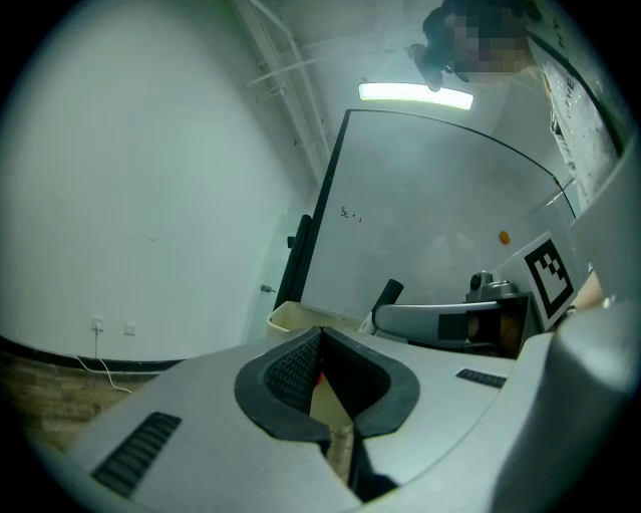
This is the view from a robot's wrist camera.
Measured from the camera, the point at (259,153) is 5.3 feet away.
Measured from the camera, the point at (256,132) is 4.9 feet away.
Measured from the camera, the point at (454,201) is 0.9 feet away.
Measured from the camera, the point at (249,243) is 5.6 feet away.
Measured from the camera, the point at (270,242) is 6.7 feet away.
